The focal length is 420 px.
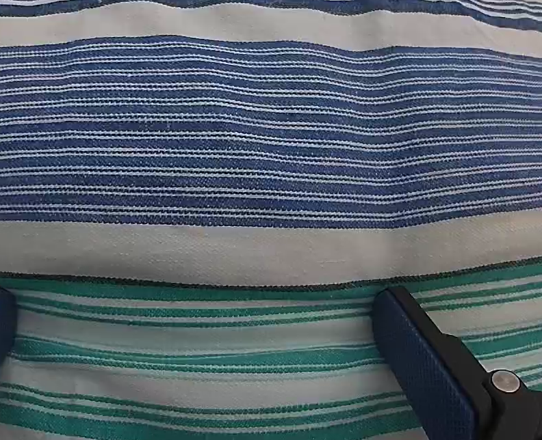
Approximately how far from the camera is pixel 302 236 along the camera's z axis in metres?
0.11

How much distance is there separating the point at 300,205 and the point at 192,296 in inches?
1.43

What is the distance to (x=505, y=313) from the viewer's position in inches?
4.49

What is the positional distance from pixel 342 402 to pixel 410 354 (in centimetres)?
2.4

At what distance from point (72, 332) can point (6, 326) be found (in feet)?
0.06

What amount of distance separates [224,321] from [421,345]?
50 mm

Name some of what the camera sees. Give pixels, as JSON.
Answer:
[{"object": "bed", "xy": [184, 128]}]

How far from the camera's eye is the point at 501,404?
6.9 cm

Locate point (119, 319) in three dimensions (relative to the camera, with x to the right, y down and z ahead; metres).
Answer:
(-0.039, 0.027, 0.103)

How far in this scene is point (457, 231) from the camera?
116mm

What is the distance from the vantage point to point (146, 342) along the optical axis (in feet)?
0.34

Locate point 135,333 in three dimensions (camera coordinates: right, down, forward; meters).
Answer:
(-0.034, 0.030, 0.103)

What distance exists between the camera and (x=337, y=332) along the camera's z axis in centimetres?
11.2

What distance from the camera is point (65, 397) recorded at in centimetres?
9.6

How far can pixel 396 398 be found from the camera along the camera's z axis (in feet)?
0.35
